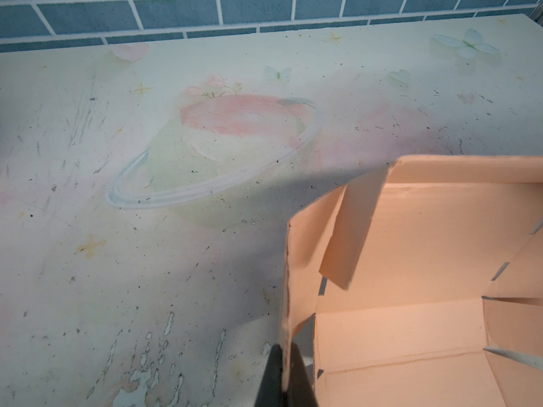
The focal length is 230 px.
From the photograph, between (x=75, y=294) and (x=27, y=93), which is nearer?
(x=75, y=294)

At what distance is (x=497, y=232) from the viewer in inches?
5.09

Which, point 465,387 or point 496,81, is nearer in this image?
point 465,387

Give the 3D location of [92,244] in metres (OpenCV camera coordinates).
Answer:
(-0.165, 0.036, 0.220)

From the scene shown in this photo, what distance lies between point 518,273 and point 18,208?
1.432ft

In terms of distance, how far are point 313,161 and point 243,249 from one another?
13.0 cm

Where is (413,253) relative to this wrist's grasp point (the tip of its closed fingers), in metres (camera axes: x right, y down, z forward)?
(0.085, -0.026, 0.047)

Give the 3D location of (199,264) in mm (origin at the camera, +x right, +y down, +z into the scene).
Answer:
(-65, 53, 211)

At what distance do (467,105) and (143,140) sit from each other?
0.46 m

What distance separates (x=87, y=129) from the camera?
29.0 centimetres

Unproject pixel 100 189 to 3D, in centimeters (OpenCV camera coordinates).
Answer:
(-17.6, -1.3, 24.9)

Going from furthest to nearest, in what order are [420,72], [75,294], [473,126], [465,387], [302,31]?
[302,31]
[420,72]
[473,126]
[75,294]
[465,387]

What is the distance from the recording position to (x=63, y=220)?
231 millimetres

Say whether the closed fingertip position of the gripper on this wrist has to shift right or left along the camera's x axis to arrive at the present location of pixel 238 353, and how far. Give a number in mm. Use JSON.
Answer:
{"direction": "left", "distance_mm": 32}

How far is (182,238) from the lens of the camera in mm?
224

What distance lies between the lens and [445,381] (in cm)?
16.1

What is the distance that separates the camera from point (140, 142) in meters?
0.28

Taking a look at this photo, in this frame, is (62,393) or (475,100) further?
(475,100)

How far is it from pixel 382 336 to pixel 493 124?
34.5 cm

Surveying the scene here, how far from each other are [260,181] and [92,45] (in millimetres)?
345

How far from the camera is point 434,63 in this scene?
391 millimetres

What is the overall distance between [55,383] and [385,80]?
493mm

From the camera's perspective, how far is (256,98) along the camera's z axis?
32.7 cm

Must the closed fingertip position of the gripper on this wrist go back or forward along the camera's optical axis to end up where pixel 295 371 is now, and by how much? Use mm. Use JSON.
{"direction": "back", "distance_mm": 20}

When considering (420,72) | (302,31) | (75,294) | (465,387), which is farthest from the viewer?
(302,31)

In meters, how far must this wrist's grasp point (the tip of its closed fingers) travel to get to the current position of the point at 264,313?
0.10

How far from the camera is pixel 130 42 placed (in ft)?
1.25
